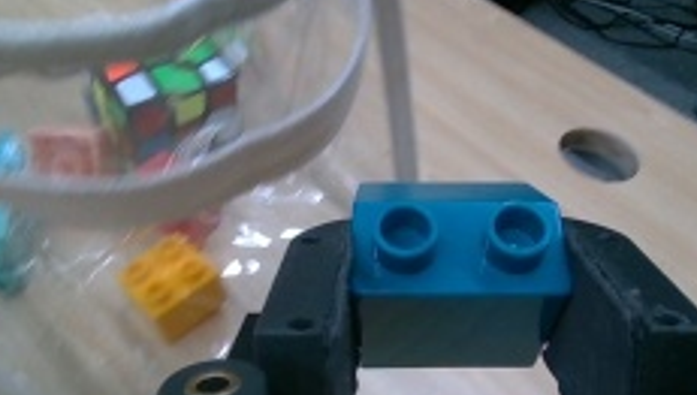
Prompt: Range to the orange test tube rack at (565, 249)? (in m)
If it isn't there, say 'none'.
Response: none

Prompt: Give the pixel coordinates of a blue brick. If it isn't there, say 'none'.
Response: (457, 272)

